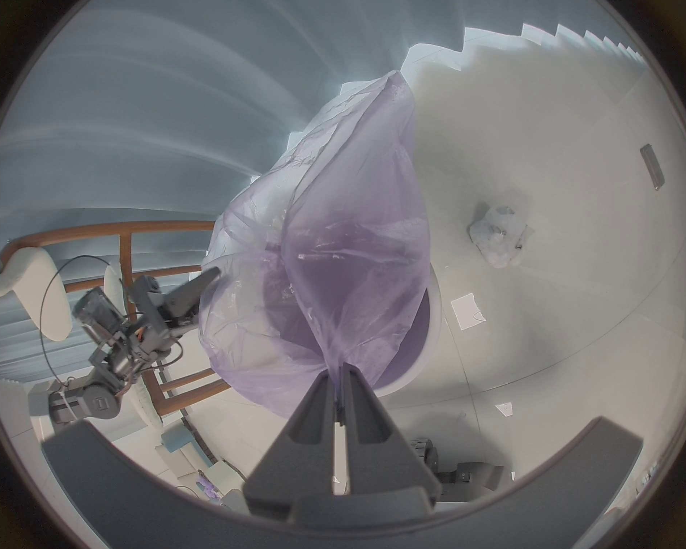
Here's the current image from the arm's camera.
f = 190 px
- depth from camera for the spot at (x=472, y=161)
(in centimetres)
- 28.5 cm
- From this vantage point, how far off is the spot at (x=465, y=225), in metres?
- 0.317 m
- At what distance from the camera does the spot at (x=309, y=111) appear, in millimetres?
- 323 mm
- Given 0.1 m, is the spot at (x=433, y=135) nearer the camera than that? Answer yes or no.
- no
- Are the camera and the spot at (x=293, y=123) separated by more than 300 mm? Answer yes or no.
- yes
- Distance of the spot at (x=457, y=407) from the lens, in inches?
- 13.8 in
